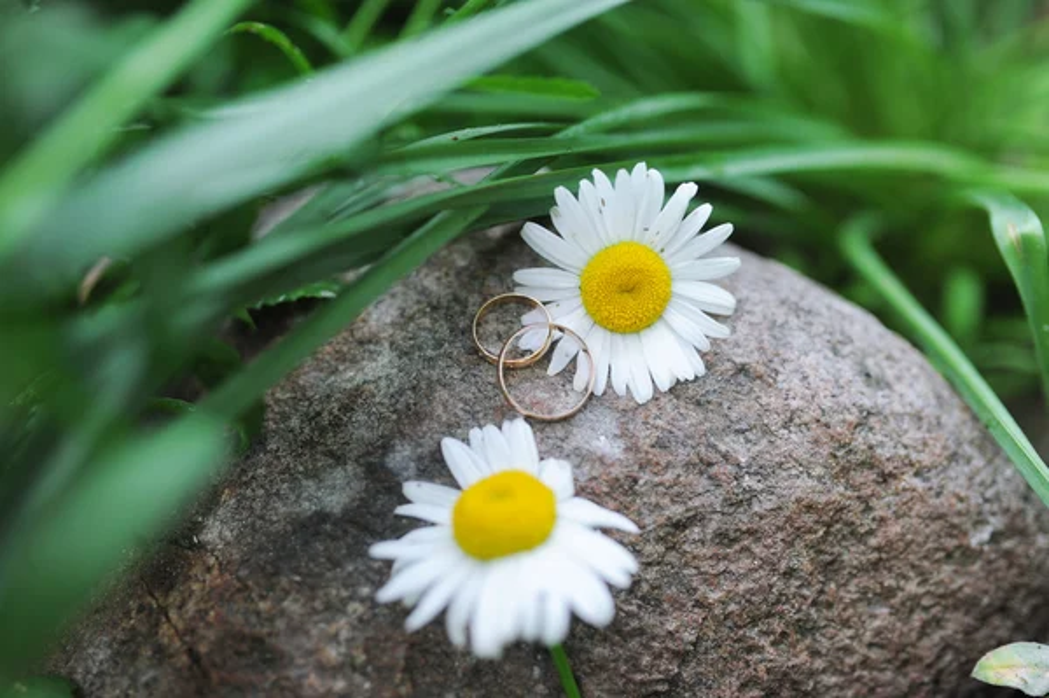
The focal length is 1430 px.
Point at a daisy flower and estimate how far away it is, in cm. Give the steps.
Location: (504, 546)
Opposite edges: (375, 546), (637, 564)
Span in pixels = sqrt((637 - 375)^2 + (564 - 546)^2) = 263 px
Actual span: about 5.2 cm
Depth = focal length * actual span / span in pixels = 1430 * 5.2 / 263 = 28.3 cm
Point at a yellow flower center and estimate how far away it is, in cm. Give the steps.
Location: (504, 515)
Opposite edges: (455, 532), (555, 499)
Span in pixels = sqrt((555 - 455)^2 + (532 - 499)^2) = 105 px
Actual span: about 2.1 cm
Depth = focal length * actual span / span in pixels = 1430 * 2.1 / 105 = 28.6 cm
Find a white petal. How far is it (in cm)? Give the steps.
Location: (492, 613)
Opposite edges: (485, 656), (500, 562)
Span in pixels = sqrt((500 - 485)^2 + (656 - 562)^2) = 95 px
Actual span: about 1.8 cm
Depth = focal length * actual span / span in pixels = 1430 * 1.8 / 95 = 27.1 cm
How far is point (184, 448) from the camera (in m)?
0.261
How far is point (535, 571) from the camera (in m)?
0.281
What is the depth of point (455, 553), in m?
0.288
